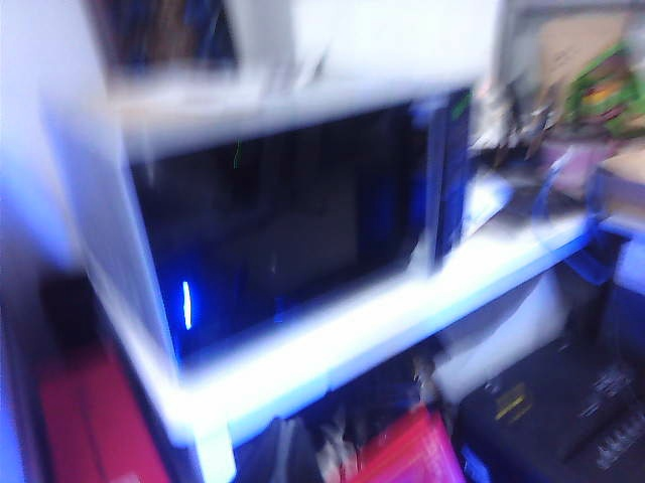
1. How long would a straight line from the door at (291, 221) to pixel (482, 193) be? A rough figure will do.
Approx. 41cm
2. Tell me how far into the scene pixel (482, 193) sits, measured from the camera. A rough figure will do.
Approx. 75cm
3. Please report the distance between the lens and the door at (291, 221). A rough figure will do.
Approx. 46cm
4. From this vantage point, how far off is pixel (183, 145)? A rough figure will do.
Approx. 36cm
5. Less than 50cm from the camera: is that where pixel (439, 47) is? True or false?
False
